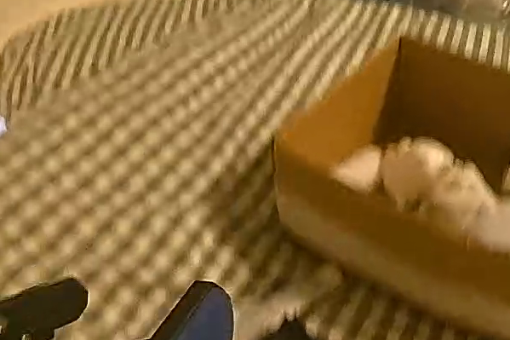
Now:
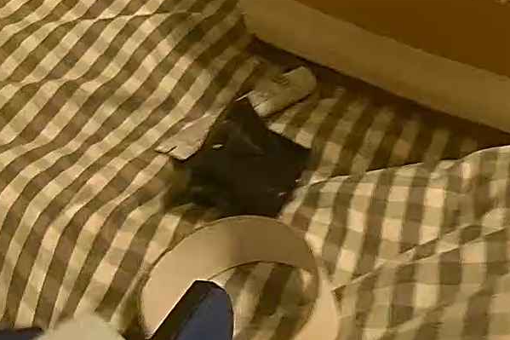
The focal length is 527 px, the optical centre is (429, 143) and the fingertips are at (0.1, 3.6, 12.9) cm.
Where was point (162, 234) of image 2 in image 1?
out of view
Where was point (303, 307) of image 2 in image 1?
out of view
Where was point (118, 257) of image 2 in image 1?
out of view
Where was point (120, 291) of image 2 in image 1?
out of view
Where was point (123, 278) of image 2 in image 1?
out of view
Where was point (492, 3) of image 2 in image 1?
[502, 257]
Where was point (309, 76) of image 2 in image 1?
[336, 274]
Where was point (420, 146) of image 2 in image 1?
out of view
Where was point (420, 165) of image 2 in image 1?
out of view
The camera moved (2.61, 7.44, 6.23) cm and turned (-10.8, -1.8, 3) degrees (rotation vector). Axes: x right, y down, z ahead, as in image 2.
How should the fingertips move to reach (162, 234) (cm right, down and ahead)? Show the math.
In image 1: out of view, so can't triangulate
Depth by eye ≈ 22.9 cm
Right of the camera ≈ -13.0 cm
Down from the camera ≈ 4.4 cm
Offset = (right, down, depth) - fingertips = (-13.0, 4.4, 22.9) - (0.1, 3.6, 12.9) = (-13.1, 0.8, 10.0) cm
Between the fingers? no
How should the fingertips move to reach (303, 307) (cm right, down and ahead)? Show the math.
In image 1: out of view, so can't triangulate
Depth by eye ≈ 22.3 cm
Right of the camera ≈ -5.7 cm
Down from the camera ≈ 7.3 cm
Offset = (right, down, depth) - fingertips = (-5.7, 7.3, 22.3) - (0.1, 3.6, 12.9) = (-5.8, 3.7, 9.4) cm
Between the fingers? no
